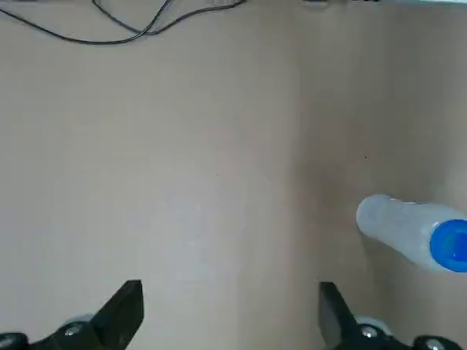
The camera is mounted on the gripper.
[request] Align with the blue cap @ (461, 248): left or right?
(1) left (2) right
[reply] 2
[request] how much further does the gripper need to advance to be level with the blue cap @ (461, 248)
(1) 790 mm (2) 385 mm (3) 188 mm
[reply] 3
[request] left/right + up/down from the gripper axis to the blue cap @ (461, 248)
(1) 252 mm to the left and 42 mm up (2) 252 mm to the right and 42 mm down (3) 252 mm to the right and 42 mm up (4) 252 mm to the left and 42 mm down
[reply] 2
